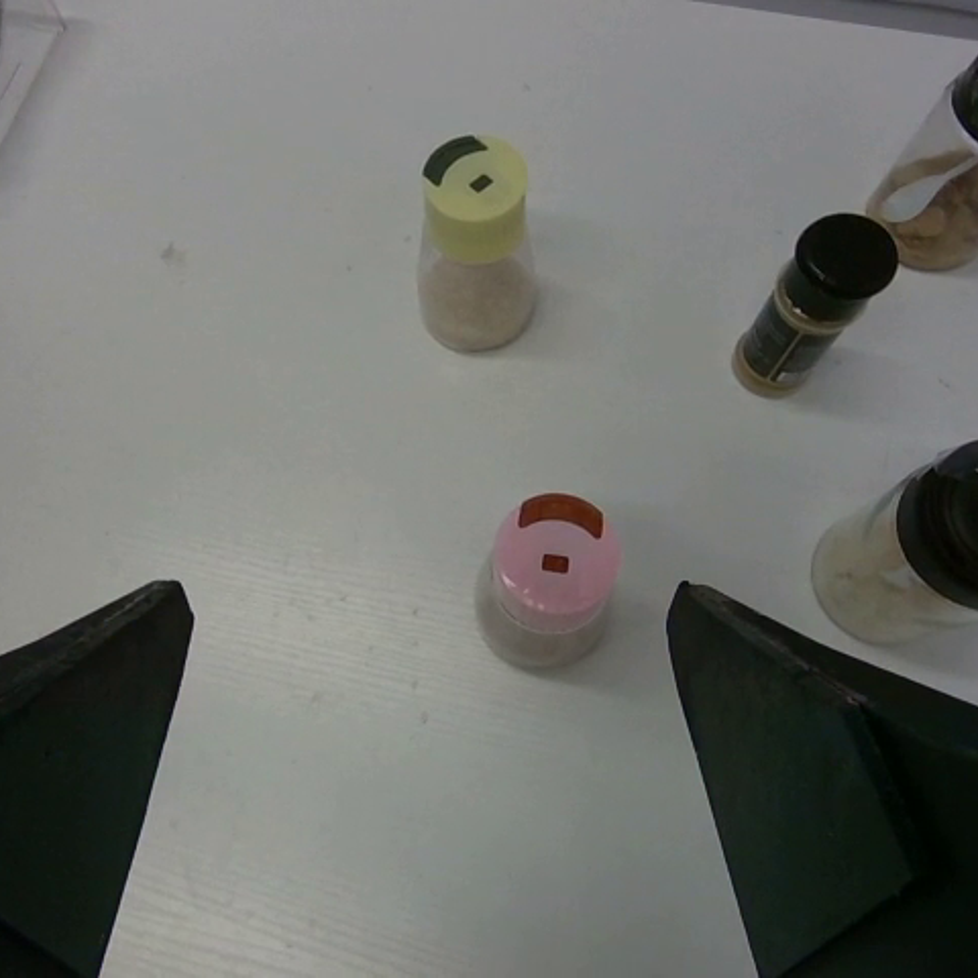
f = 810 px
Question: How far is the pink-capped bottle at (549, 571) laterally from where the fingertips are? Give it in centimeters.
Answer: Right by 4.5 centimeters.

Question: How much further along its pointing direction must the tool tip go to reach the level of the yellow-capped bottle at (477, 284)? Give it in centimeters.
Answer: 24.3 centimeters.

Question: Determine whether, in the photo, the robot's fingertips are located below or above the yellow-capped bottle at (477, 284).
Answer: Below.

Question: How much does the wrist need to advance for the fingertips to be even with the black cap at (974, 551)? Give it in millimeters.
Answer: 87 millimeters.

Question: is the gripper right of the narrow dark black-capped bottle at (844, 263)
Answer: No.

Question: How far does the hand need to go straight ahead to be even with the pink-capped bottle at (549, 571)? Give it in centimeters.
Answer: 8.6 centimeters.

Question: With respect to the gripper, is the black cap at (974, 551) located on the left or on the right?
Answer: Right.

